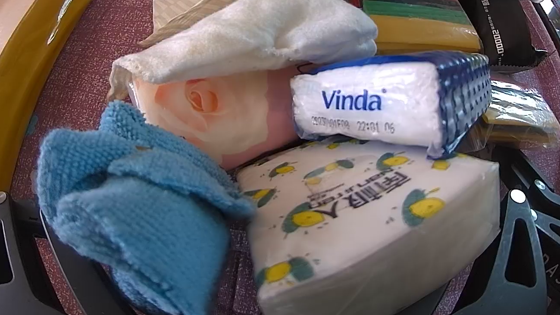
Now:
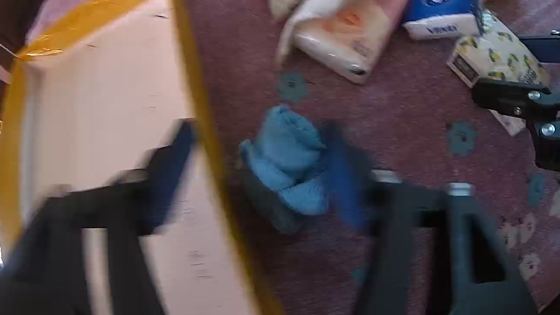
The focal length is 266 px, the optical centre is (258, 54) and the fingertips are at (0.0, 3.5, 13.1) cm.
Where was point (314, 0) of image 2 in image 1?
[160, 45]
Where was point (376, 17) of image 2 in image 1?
[245, 119]
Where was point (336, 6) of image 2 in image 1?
[167, 73]
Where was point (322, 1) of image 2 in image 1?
[161, 53]
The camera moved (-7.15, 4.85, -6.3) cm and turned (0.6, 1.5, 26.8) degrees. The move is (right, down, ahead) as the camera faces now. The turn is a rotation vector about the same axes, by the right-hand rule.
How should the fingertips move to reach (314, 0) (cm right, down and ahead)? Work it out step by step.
Same point in image 1: (160, 45)
Lens distortion: small
Corrected for the turn = (160, 45) rotated by (-0.6, -1.5, -26.8) degrees = (159, 95)
Parallax in x = 159 - 314 = -155 px
Pixels from centre = 159 - 258 = -99 px
Depth = (focal length · move right - pixels from centre · move ahead) / parallax = (266 · (-7.15) - (-99) · (-6.3)) / (-155) = (-1901.9 - 623.7) / (-155) = -2525.6 / (-155) = 16.3 cm
Right of the camera = (x - centre x) · depth / focal length = (314 - 258) · 16.3 / 266 = 3.4 cm
Down from the camera = (y - centre y) · depth / focal length = (0 - 54) · 16.3 / 266 = -3.3 cm
Offset = (right, down, depth) - fingertips = (3.4, -3.3, 16.3) - (0.0, 3.5, 13.1) = (3.4, -6.8, 3.2) cm
If I closed now, would that point be between the fingertips? no
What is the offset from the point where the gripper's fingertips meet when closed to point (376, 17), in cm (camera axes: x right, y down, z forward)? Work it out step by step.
Same point in image 1: (245, 119)
Lens distortion: too large to triangulate
Depth by eye ≈ 15.7 cm
Right of the camera ≈ 7.5 cm
Down from the camera ≈ -2.4 cm
Offset = (right, down, depth) - fingertips = (7.5, -2.4, 15.7) - (0.0, 3.5, 13.1) = (7.5, -5.9, 2.6) cm
If I closed now, would that point be between the fingertips? no
